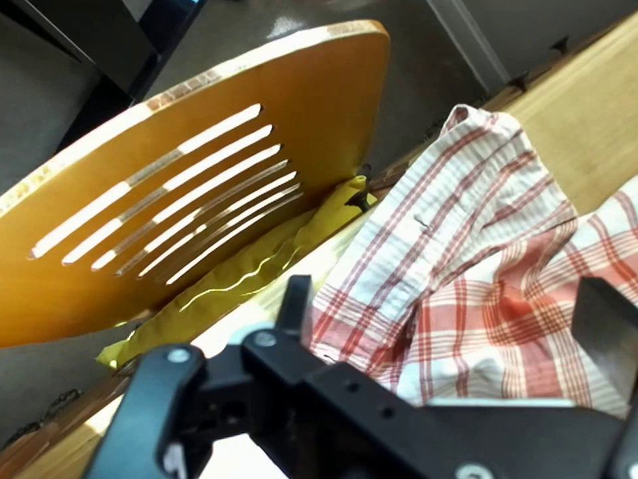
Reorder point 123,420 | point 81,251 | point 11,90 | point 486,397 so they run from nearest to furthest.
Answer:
point 123,420 → point 486,397 → point 81,251 → point 11,90

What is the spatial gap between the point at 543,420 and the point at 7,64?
126.9 cm

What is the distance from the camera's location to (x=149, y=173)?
0.376m

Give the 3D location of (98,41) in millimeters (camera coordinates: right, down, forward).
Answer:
(-333, -300, 763)

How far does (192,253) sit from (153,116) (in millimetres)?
282

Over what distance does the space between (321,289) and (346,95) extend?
0.169 metres

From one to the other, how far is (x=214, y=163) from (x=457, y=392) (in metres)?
0.269

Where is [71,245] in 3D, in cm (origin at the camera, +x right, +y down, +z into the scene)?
(-19.3, 0.4, 39.4)

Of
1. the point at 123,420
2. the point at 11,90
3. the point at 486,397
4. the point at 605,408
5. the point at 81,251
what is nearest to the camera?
the point at 123,420

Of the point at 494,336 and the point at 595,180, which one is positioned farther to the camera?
the point at 595,180

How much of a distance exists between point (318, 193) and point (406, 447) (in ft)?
1.905

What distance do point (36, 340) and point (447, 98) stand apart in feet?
3.314

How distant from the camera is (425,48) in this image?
1169 millimetres

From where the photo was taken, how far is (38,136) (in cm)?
108.6

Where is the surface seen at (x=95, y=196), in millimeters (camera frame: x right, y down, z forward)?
(-159, -31, 358)

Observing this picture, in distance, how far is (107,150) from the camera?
32.4cm

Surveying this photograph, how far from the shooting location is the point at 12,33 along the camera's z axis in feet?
3.505

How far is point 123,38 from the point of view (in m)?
0.828

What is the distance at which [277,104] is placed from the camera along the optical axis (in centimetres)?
37.9

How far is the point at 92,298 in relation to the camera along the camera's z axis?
0.502 meters

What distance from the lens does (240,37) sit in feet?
3.656

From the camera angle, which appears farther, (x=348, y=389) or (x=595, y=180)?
(x=595, y=180)

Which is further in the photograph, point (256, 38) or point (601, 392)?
point (256, 38)
